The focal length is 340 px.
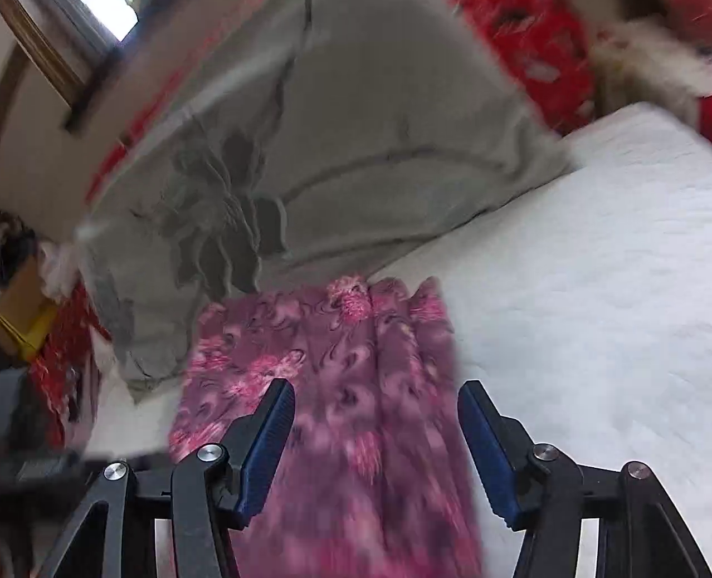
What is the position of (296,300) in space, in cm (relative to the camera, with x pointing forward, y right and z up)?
(29.2, -5.1, -1.0)

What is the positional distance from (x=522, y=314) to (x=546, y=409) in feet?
0.22

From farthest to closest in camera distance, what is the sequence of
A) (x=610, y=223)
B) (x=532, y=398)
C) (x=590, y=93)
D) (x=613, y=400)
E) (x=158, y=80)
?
(x=158, y=80) → (x=590, y=93) → (x=610, y=223) → (x=532, y=398) → (x=613, y=400)

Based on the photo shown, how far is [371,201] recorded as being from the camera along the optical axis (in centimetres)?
24.2

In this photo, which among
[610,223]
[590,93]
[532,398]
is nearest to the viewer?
[532,398]

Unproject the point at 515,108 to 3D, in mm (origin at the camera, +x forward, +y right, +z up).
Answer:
(209, 116, 135)

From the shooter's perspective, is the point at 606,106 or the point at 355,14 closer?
the point at 355,14

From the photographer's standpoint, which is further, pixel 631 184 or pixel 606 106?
pixel 606 106

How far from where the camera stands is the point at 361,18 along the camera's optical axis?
183 mm

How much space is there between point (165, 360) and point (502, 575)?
39.7cm

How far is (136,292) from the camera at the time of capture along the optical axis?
0.34 m

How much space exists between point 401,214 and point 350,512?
19.8 centimetres

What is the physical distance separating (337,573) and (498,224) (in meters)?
0.27

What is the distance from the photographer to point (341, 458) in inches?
7.07

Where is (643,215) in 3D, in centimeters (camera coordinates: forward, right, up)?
(17.8, 20.5, 5.5)

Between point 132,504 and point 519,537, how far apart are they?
6.64 inches

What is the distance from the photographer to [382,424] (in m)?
0.18

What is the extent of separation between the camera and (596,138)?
0.25 metres

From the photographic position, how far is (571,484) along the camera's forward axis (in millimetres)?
58

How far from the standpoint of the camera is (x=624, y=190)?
7.84 inches

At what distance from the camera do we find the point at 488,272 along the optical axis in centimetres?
24.0

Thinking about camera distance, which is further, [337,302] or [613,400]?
[337,302]

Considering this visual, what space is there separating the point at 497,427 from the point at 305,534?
5.31 inches
